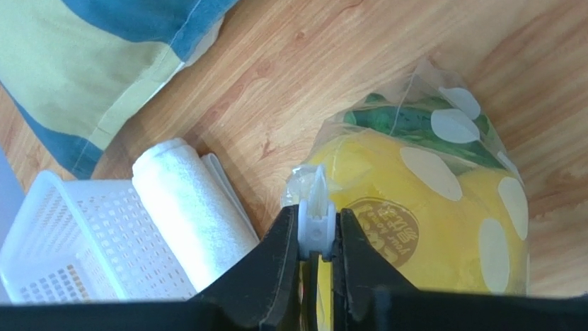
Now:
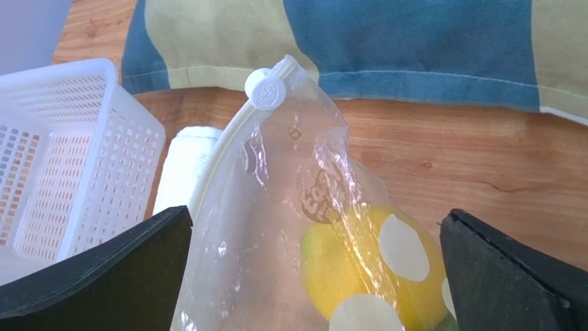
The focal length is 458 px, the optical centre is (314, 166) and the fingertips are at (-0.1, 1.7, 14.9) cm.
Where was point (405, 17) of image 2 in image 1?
out of view
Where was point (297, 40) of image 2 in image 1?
[124, 37]
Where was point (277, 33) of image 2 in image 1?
[108, 46]
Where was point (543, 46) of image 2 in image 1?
out of view
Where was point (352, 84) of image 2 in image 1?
[192, 31]
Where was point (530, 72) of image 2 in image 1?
out of view
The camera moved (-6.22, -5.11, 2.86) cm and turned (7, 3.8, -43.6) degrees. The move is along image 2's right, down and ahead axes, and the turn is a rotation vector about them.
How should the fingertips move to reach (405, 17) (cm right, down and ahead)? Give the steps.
Match in image 1: out of view, so can't triangulate
Depth by eye ≈ 25.8 cm
Right of the camera = (x − centre x) × depth ÷ focal length = (405 − 314) × 25.8 ÷ 458 = 5.1 cm
Down from the camera = (y − centre y) × depth ÷ focal length = (17 − 166) × 25.8 ÷ 458 = -8.4 cm
Offset = (right, down, depth) − fingertips = (5.1, -8.4, 25.8) − (-0.1, 1.7, 14.9) = (5.2, -10.1, 10.9) cm
Between the fingers? no
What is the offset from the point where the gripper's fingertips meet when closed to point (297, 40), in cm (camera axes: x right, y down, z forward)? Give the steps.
Match in image 1: (124, 37)
Lens distortion: small
Corrected for the turn = (124, 37) rotated by (-7, -3.8, 43.6) degrees = (219, -14)
Shift in x = 219 − 297 = -78 px
Pixels from centre = 219 − 314 = -95 px
Depth = (focal length × move right − pixels from centre × move ahead) ÷ shift = (458 × (-6.22) − (-95) × 2.86) ÷ (-78) = (-2848.76 − (-271.7)) ÷ (-78) = -2577.06 ÷ (-78) = 33.0 cm
Right of the camera = (x − centre x) × depth ÷ focal length = (297 − 314) × 33.0 ÷ 458 = -1.2 cm
Down from the camera = (y − centre y) × depth ÷ focal length = (40 − 166) × 33.0 ÷ 458 = -9.1 cm
Offset = (right, down, depth) − fingertips = (-1.2, -9.1, 33.0) − (-0.1, 1.7, 14.9) = (-1.1, -10.8, 18.1) cm
Between the fingers? no
